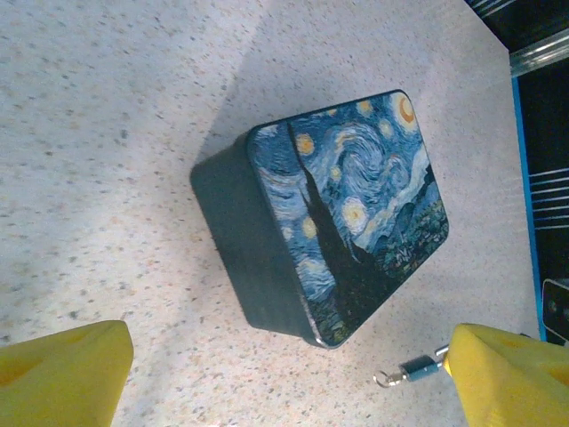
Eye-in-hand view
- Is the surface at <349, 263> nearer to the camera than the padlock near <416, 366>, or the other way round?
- the surface at <349, 263>
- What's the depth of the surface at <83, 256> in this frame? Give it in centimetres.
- 18.5 cm
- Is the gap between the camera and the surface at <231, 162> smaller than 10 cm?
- no
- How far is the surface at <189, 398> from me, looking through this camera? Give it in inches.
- 8.3 in
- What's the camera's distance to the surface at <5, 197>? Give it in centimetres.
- 16.8 cm
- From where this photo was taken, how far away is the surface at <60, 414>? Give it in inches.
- 2.6 in
